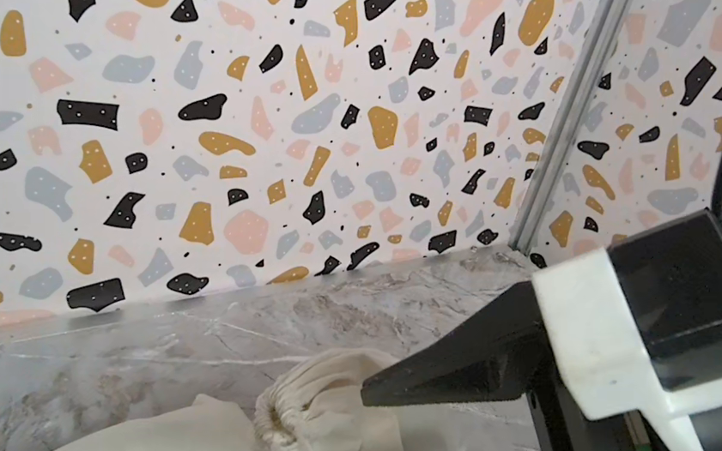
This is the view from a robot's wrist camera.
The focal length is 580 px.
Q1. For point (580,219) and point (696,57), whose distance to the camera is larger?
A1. point (580,219)

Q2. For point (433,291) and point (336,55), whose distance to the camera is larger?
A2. point (433,291)

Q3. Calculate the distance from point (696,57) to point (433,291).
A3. around 44.5 cm

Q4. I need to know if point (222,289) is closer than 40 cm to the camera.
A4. no

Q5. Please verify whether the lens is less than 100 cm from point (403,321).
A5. yes

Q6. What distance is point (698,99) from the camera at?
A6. around 76.0 cm

